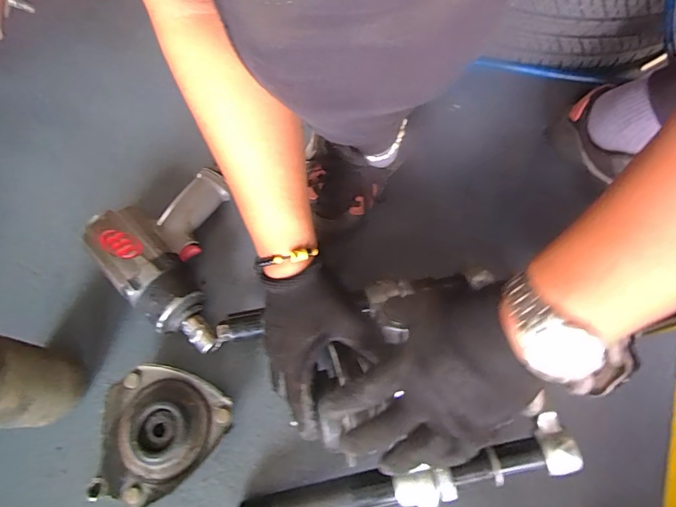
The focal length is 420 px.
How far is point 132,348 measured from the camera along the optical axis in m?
0.477

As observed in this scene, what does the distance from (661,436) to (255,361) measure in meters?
0.444

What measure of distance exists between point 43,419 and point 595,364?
1.589 ft

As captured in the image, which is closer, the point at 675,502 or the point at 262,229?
the point at 262,229

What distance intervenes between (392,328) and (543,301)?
0.205 metres

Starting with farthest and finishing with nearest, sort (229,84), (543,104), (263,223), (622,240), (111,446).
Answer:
(543,104) → (111,446) → (263,223) → (229,84) → (622,240)

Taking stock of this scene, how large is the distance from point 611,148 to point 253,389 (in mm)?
500

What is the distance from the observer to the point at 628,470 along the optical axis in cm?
46.0

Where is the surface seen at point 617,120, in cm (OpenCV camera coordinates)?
(32.3, -15.6, 48.1)

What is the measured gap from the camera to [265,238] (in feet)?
1.196

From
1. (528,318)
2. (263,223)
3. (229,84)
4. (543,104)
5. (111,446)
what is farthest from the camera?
(543,104)

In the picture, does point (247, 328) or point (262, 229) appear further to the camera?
point (247, 328)

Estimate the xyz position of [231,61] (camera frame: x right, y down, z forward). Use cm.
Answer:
(-8.3, -15.0, 31.1)

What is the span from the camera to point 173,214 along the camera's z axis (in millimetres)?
500

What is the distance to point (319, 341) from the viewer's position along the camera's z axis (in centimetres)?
36.8

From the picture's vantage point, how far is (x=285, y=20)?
0.514 ft

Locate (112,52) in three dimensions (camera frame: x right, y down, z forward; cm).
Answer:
(-41.2, -36.6, 71.9)

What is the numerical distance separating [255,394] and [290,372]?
126mm

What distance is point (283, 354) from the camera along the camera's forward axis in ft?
1.204

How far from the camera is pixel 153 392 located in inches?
17.18

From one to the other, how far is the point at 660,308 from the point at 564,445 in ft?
0.627

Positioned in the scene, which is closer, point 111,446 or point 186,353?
point 111,446

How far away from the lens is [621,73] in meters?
0.648
